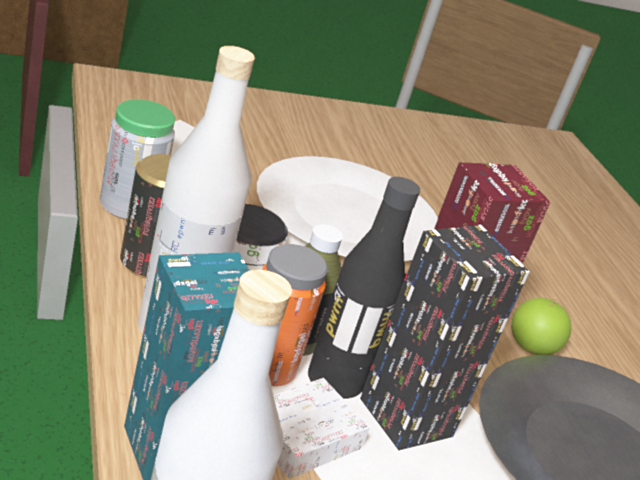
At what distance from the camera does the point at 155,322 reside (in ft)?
2.454

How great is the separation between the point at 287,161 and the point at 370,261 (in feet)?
1.498

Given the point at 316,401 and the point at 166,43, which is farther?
the point at 166,43

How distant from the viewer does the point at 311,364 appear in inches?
37.26

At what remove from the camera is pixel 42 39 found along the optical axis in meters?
2.462

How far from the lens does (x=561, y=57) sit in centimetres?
230.0

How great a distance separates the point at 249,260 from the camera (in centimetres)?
108.0

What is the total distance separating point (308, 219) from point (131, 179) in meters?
0.242

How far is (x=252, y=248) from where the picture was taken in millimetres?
1071

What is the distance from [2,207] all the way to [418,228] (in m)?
1.619

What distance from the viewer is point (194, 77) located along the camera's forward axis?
3.527 m

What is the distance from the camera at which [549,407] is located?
1.006 m

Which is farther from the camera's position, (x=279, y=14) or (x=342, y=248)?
(x=279, y=14)

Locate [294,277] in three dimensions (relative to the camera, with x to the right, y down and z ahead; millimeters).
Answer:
(-23, 34, 852)

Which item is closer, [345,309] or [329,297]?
[345,309]

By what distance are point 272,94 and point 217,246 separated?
0.665 metres

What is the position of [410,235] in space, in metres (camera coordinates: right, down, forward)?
(0.116, -0.006, 1.222)

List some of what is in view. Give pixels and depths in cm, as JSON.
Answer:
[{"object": "jar", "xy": [131, 144], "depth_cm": 104.3}]
